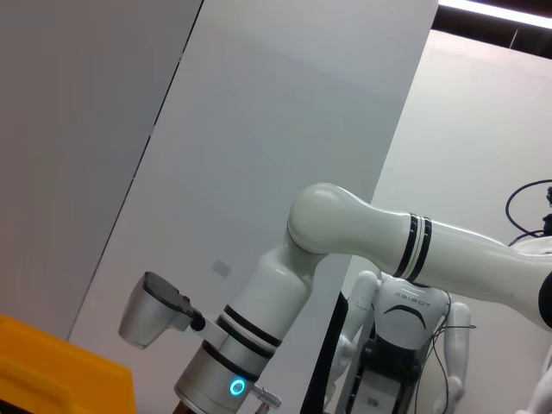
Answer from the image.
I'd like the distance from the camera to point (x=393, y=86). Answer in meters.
0.92
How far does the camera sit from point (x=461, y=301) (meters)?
2.69
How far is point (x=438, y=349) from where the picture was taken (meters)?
2.57
